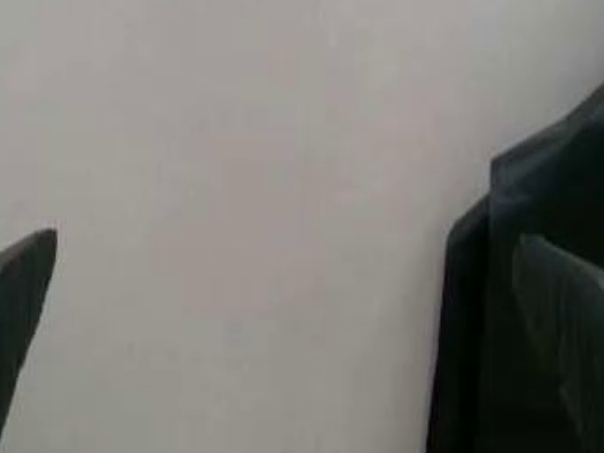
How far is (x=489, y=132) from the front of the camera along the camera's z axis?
45.2cm

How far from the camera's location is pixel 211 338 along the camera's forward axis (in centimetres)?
48.1

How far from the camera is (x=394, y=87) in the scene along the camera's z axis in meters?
0.447

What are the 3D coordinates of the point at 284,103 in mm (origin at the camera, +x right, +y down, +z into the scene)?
(-14, -70, 449)

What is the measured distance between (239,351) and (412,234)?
0.156 metres

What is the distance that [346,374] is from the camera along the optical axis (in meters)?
0.485

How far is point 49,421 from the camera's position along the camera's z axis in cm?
49.3

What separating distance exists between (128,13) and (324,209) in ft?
0.619

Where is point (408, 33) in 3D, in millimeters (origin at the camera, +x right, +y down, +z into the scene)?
(77, -105, 440)

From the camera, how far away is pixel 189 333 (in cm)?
48.0

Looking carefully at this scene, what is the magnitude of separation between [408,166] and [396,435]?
0.169 m

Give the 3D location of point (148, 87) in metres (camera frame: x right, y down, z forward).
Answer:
(-0.120, -0.081, 0.446)

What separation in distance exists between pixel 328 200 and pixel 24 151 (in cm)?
24.8

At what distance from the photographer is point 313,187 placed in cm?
46.0

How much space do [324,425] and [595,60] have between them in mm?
291

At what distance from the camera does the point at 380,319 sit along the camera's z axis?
477 mm

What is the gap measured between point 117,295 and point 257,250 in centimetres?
12.2

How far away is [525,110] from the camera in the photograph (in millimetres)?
450
